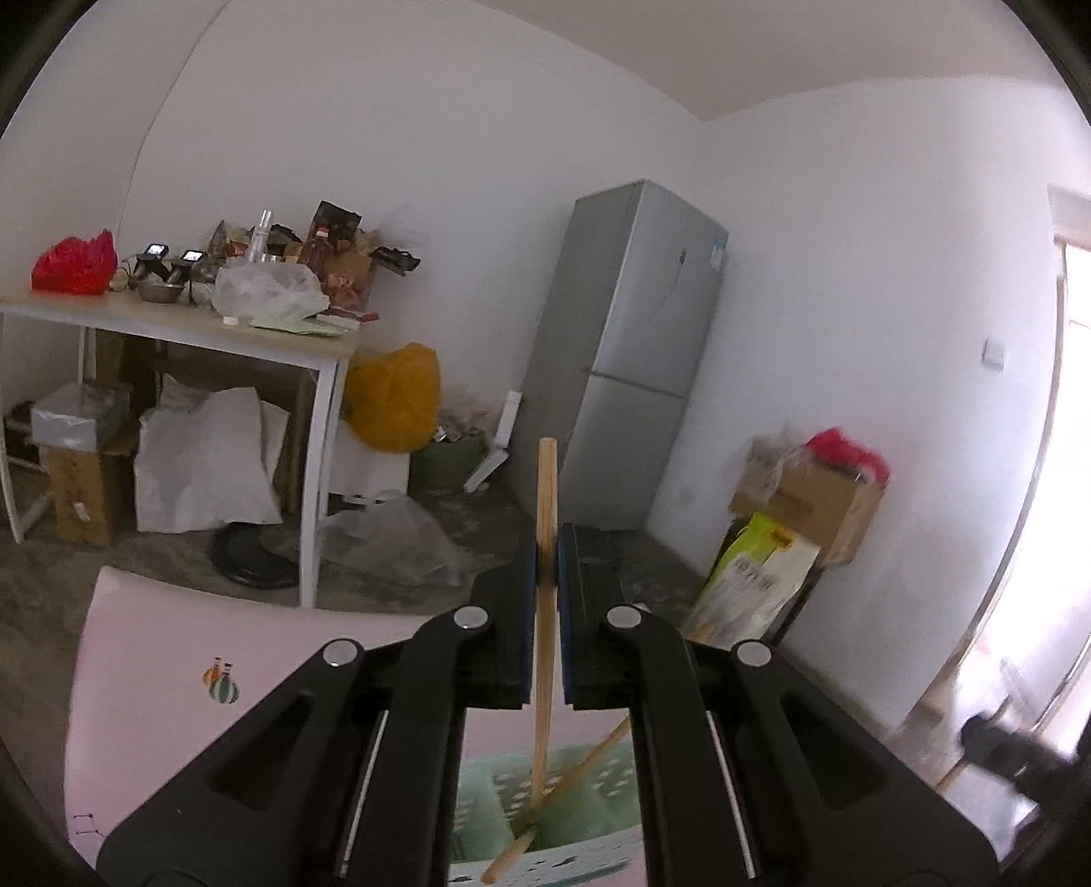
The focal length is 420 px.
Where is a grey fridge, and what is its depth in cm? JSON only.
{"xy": [638, 275], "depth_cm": 164.8}
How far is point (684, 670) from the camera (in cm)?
6.7
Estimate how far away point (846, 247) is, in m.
1.318
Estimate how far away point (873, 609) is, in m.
1.051
